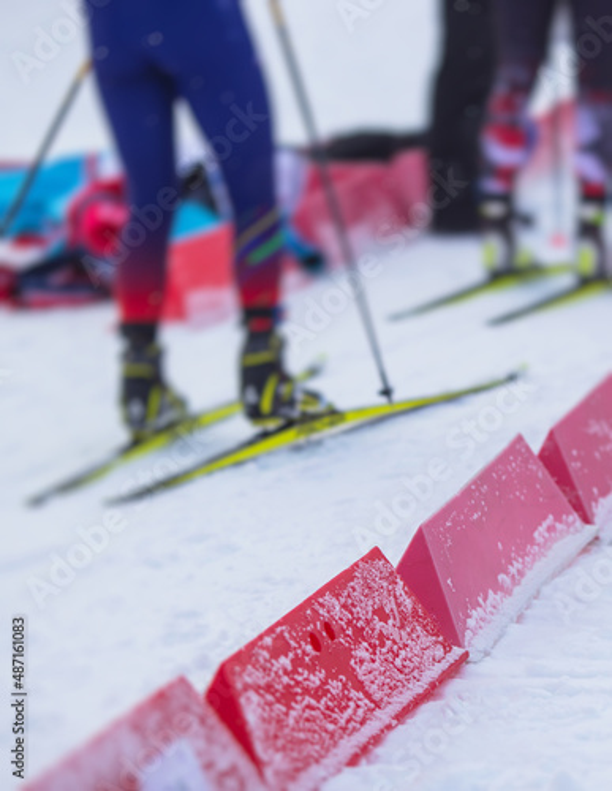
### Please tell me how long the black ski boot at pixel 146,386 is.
About 31 cm

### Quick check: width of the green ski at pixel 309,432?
About 5 cm

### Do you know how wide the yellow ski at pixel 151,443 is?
About 4 cm

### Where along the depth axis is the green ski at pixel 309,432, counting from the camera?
About 374 cm

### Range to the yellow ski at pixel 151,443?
About 402 cm

